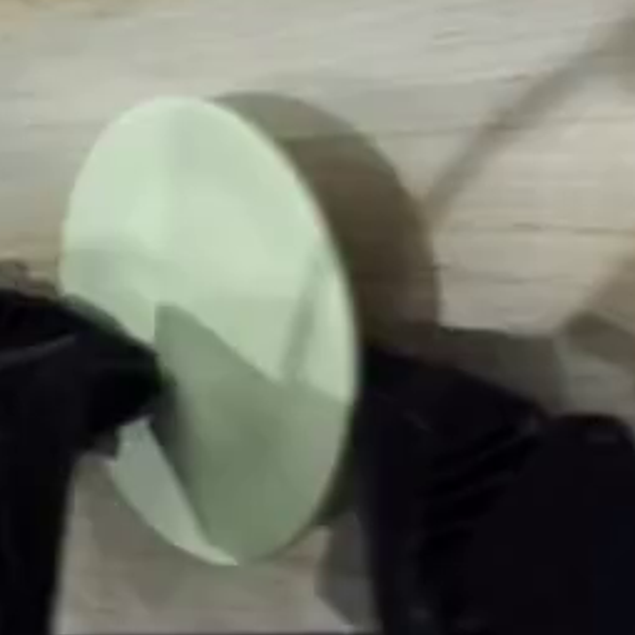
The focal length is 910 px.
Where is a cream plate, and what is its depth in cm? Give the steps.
Position in the image: (220, 329)
Opposite edges: (153, 100), (277, 551)
Apparent span = √((277 - 153)² + (551 - 100)²) = 468 px
True span ≈ 11.5 cm
Depth = focal length · true span / apparent span = 910 · 11.5 / 468 = 22.4 cm
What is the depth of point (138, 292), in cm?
24.4
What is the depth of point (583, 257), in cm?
19.8
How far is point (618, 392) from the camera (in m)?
0.20
